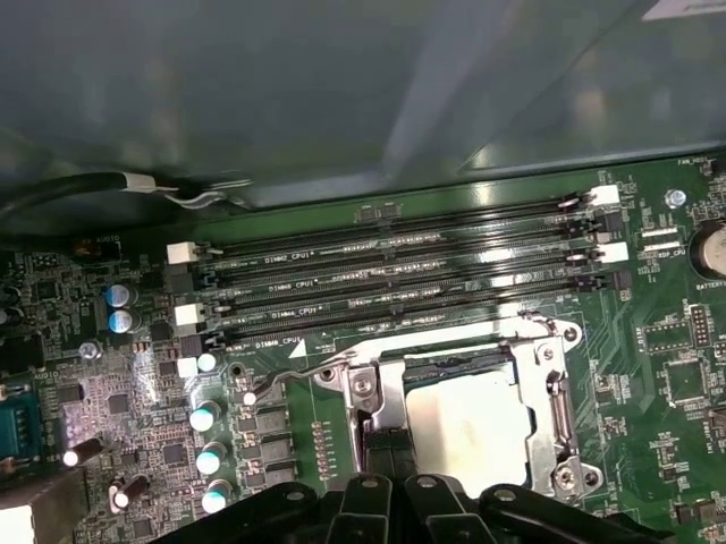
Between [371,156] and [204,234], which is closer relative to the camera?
[371,156]

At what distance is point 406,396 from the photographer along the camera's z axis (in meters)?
0.161

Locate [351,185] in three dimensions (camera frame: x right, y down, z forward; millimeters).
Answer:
(-3, -33, 162)

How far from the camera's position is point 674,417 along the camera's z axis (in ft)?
0.575

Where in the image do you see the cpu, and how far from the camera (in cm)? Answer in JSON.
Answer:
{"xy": [471, 425], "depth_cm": 16.1}

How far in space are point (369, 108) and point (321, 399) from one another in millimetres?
108

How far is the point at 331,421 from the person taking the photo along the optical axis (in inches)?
6.50

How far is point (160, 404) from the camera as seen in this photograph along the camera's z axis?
16.1cm

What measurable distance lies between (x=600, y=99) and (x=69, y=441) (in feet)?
0.643

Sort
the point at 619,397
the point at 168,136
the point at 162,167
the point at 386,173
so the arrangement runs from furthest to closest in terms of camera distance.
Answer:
1. the point at 619,397
2. the point at 386,173
3. the point at 162,167
4. the point at 168,136

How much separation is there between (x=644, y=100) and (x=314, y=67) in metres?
0.086

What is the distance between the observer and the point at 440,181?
0.549 ft

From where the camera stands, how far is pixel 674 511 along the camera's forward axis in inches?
6.85

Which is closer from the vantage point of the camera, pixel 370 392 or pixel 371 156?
pixel 371 156

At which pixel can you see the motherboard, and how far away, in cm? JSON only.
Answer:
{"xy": [669, 375], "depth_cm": 17.6}

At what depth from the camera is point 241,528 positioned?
9.4cm

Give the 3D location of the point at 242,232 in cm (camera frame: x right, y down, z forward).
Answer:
(-4.3, -1.6, 16.3)

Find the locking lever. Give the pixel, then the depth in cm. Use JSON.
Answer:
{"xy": [270, 385], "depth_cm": 15.7}

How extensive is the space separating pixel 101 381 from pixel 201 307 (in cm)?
5.0

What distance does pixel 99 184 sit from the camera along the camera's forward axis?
0.362 ft
